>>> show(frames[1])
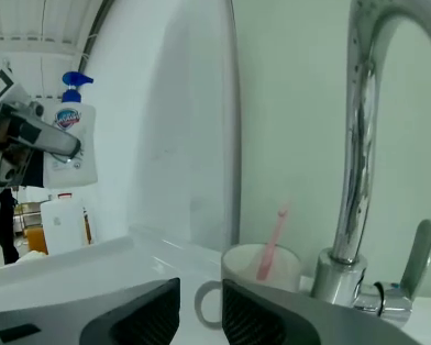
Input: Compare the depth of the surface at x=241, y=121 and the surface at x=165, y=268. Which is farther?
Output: The surface at x=241, y=121
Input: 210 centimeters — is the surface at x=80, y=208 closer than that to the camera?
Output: Yep
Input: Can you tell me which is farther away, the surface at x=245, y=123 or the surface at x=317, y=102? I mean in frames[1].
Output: The surface at x=245, y=123
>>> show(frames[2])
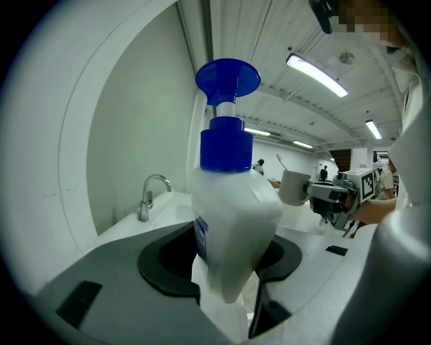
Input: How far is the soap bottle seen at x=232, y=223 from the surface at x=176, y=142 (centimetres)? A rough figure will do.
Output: 137 centimeters
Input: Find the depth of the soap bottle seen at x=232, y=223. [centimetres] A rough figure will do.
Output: 5 centimeters
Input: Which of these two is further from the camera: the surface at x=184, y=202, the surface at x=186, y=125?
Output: The surface at x=186, y=125
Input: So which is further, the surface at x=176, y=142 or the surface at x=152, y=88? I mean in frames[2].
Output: The surface at x=176, y=142
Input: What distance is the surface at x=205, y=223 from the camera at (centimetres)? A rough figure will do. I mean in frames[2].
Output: 6 centimeters
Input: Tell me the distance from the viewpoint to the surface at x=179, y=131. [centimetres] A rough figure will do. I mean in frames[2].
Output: 127 centimeters
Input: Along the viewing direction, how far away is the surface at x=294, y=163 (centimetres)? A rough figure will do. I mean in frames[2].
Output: 421 centimeters
